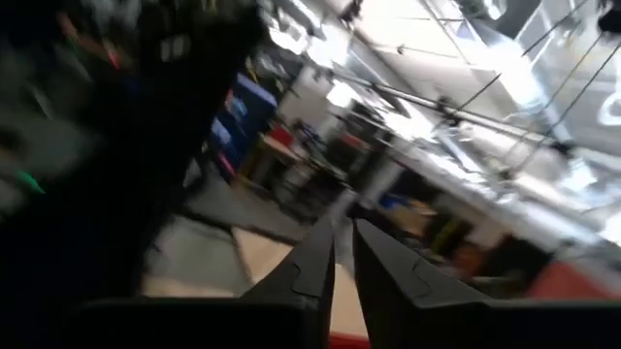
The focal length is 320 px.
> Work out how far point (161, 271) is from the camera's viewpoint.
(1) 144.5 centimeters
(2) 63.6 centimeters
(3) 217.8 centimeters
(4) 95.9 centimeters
(4) 95.9 centimeters
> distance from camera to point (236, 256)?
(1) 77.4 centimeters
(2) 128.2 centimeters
(2) 128.2 centimeters
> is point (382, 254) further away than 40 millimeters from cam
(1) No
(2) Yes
(2) Yes
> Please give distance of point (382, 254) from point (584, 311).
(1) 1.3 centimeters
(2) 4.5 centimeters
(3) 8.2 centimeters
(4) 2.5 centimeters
(2) 4.5 centimeters
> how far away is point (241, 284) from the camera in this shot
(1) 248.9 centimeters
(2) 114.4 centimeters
(2) 114.4 centimeters
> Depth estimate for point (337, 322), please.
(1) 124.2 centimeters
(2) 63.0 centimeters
(1) 124.2 centimeters
